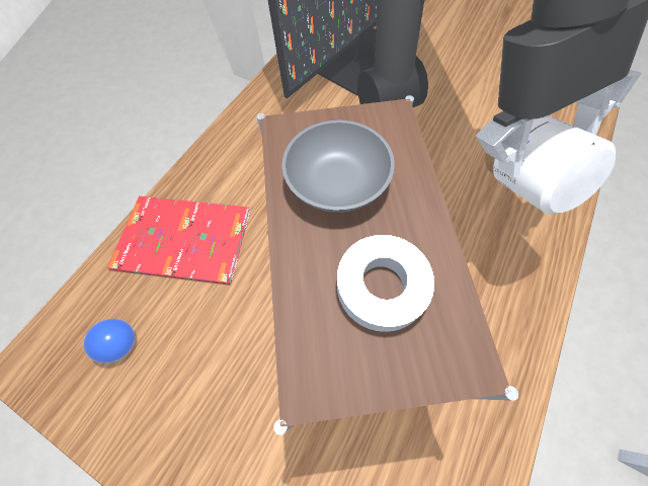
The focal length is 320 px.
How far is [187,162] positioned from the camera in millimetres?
691

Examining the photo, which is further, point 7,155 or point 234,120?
point 7,155

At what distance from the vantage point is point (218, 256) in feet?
1.903

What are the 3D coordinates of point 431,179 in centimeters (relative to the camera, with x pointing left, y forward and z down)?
(-9.7, 29.0, -5.7)

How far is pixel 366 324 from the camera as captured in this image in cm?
22.7

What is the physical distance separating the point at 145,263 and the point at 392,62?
0.545 meters

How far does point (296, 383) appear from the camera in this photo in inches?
8.71

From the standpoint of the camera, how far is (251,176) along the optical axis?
26.38 inches

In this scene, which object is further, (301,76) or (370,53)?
(370,53)

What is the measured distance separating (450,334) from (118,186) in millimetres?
2052

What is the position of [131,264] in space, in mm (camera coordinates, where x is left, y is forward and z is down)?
(347, 579, 39)

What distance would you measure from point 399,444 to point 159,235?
534mm

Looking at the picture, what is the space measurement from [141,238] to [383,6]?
55.8 centimetres

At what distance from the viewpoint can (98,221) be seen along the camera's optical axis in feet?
5.650

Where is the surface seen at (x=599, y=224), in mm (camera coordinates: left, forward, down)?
(-1392, 1621, -94)

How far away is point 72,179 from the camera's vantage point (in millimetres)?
1847

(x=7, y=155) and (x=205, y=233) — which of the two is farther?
(x=7, y=155)

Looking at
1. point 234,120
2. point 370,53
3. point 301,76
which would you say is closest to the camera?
point 301,76

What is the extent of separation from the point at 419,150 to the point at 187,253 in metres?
0.452

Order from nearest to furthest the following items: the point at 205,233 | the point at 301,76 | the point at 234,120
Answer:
1. the point at 205,233
2. the point at 301,76
3. the point at 234,120

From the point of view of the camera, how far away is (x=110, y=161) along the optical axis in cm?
189.6

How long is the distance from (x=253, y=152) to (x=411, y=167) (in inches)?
18.96

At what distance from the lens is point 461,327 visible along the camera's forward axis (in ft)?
0.767
